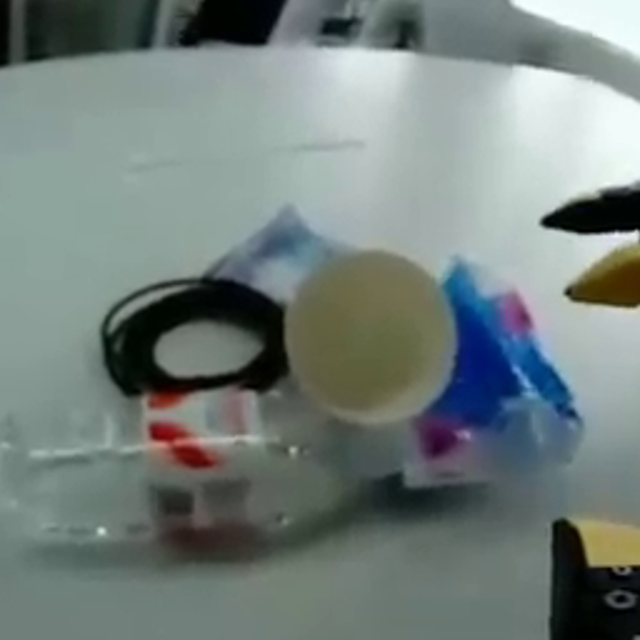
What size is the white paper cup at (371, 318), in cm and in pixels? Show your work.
Real size ~ 6.9 cm
Edges: (371, 251), (371, 423)
Size in the image = 423 - 251 = 172 px
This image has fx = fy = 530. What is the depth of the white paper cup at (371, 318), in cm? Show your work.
Distance = focal length * real size / size in the image = 530 * 6.9 / 172 = 21.3 cm
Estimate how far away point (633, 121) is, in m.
1.168
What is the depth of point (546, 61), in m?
2.198
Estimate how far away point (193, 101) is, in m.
0.720
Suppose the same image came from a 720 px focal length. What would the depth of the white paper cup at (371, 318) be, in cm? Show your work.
Distance = focal length * real size / size in the image = 720 * 6.9 / 172 = 28.9 cm
